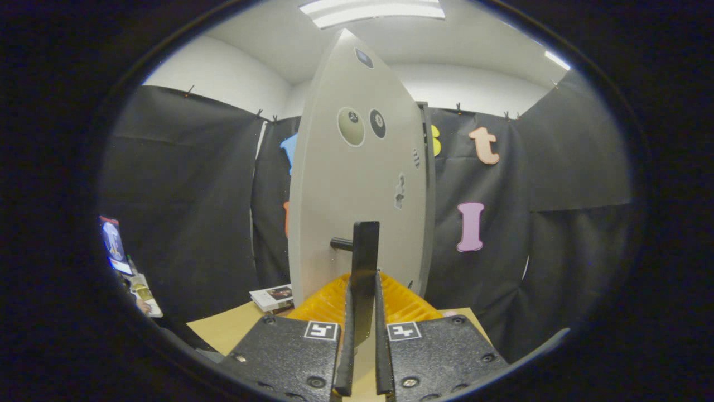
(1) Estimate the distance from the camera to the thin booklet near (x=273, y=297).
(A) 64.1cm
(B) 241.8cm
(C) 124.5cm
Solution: A
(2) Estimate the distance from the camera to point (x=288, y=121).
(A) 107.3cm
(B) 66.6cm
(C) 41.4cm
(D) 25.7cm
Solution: A
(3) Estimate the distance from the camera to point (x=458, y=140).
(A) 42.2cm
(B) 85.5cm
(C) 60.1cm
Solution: B
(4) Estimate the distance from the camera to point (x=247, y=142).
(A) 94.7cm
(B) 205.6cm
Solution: A
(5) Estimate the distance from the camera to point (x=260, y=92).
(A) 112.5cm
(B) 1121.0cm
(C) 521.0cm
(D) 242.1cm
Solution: A
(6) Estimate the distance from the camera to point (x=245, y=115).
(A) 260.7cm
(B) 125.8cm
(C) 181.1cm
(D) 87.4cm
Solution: D
